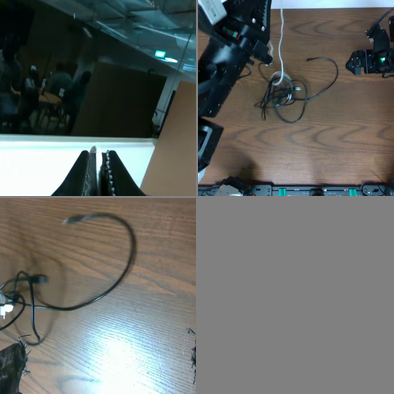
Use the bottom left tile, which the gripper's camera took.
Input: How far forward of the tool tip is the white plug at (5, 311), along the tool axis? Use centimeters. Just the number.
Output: 27.1
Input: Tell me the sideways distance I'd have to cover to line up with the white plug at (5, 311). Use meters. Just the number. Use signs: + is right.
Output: -0.224
